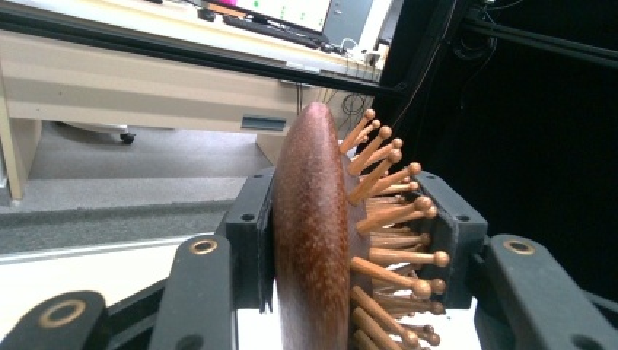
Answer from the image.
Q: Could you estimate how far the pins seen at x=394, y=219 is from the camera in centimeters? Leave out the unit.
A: 9.2
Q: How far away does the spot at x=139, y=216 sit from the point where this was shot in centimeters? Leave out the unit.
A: 125.0
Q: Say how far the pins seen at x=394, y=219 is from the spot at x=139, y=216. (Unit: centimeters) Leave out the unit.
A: 136.2
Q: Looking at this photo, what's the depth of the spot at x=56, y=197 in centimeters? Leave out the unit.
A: 120.4
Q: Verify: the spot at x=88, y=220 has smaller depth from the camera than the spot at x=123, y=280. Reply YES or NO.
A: NO
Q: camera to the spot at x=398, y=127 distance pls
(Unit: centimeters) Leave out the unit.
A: 133.2
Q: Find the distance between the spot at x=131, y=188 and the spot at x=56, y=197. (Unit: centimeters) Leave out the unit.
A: 26.1
